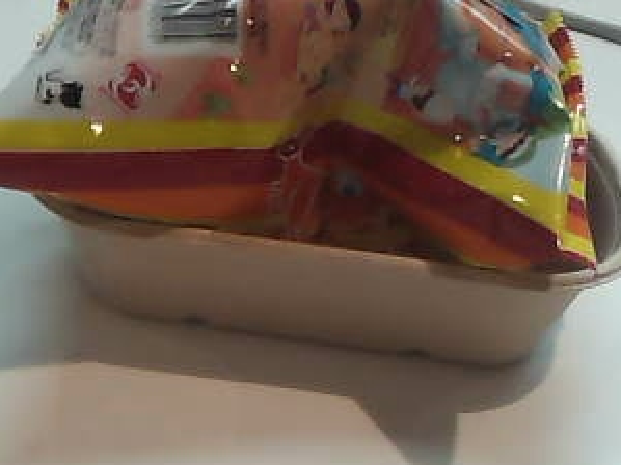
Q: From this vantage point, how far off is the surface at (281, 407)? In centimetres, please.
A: Approximately 27.3 centimeters.
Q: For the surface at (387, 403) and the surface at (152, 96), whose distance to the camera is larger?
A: The surface at (387, 403).
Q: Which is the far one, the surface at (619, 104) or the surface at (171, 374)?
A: The surface at (619, 104).
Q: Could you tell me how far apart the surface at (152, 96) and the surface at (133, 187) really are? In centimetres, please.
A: Approximately 2.4 centimeters.
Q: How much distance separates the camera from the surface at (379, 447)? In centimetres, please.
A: Approximately 26.5 centimeters.
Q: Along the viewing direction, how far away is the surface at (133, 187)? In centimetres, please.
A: Approximately 24.2 centimeters.
